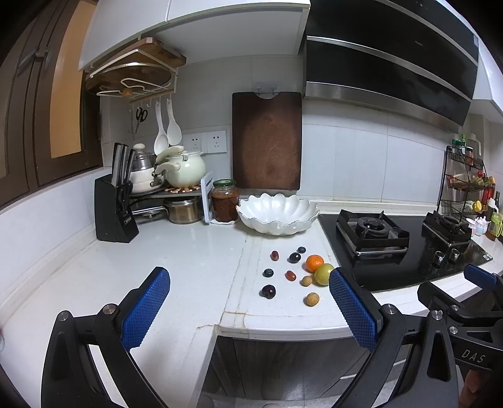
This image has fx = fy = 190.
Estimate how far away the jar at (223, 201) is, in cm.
68.3
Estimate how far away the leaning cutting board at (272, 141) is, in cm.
72.0
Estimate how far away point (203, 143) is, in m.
0.752
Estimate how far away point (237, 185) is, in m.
0.774
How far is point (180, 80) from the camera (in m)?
0.654
